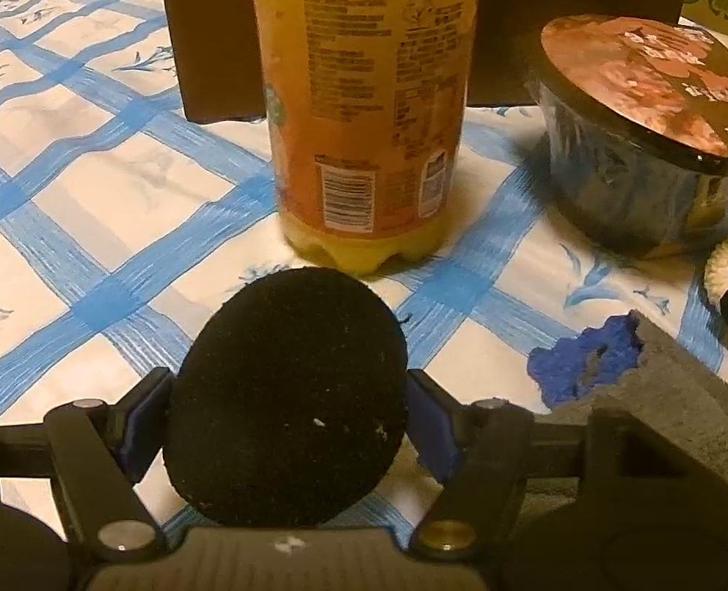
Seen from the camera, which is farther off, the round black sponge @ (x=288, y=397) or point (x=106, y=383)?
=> point (x=106, y=383)
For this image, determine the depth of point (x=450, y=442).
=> about 0.108 m
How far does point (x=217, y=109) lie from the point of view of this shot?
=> about 0.312 m
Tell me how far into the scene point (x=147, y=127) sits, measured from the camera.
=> about 0.311 m
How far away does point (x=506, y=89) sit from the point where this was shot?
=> about 0.329 m
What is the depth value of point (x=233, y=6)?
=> about 0.259 m
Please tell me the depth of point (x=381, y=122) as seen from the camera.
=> about 0.187 m
